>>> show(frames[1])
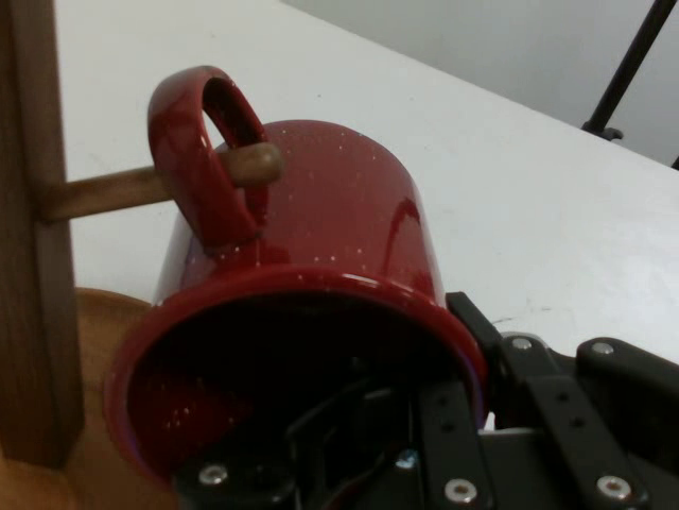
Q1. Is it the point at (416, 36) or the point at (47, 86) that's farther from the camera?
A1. The point at (416, 36) is the farther one.

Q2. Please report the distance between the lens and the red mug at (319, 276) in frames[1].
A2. I'd say 5.1 inches.

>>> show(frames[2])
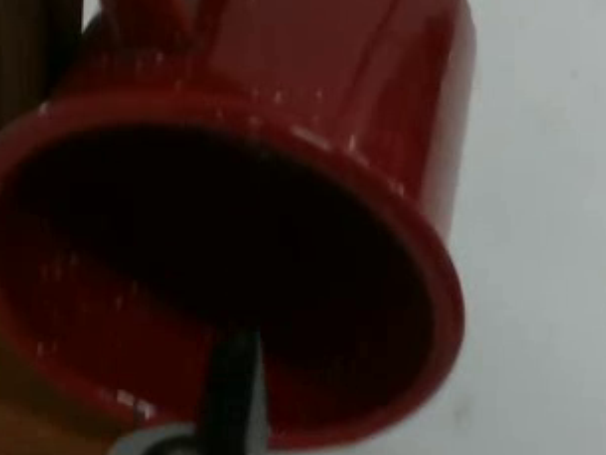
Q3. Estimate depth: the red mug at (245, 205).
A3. 11.4 inches, roughly.

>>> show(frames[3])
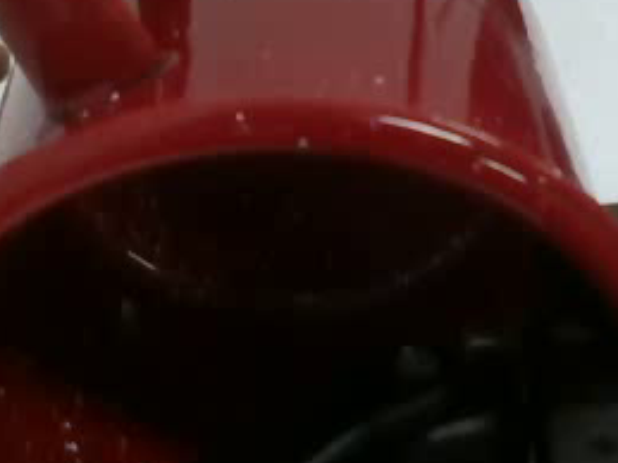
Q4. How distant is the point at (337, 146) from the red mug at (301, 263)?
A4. Around 3.8 inches, point to point.

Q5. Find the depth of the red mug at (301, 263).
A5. Its depth is about 8.9 inches.

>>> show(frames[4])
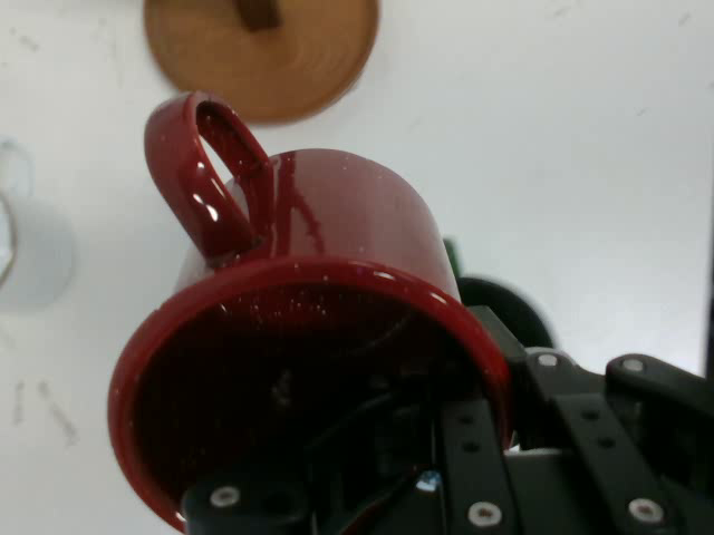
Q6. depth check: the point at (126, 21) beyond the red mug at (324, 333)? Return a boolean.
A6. true

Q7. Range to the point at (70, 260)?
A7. Roughly 16.9 inches from the viewpoint.

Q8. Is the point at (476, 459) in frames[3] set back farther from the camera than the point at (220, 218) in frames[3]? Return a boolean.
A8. false

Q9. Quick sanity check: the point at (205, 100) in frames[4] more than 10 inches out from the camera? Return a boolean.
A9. false

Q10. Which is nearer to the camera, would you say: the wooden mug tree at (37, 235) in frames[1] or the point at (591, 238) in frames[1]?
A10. The closer one is the wooden mug tree at (37, 235) in frames[1].

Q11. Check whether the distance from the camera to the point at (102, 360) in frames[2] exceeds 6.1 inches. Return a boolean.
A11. true

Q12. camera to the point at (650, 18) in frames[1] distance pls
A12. Maybe 22.9 inches.

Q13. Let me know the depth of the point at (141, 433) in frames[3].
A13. 8.0 inches, roughly.

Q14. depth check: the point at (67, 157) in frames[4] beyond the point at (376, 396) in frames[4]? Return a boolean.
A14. true

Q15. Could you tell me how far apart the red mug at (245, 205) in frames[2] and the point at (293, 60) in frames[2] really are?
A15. The distance is about 3.3 inches.

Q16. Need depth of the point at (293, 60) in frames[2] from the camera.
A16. It's roughly 8.2 inches from the lens.

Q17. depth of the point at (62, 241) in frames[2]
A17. Approximately 10.2 inches.

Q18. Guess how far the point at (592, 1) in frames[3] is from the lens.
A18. Maybe 22.1 inches.

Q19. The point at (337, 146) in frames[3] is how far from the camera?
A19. It's about 5.2 inches away.

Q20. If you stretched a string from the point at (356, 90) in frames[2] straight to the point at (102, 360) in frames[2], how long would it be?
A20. Around 3.4 inches, point to point.

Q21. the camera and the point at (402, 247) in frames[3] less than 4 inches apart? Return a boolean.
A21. false

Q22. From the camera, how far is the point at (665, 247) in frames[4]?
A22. Depth: 16.9 inches.

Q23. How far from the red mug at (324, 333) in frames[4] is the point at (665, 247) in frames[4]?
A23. approx 11.7 inches

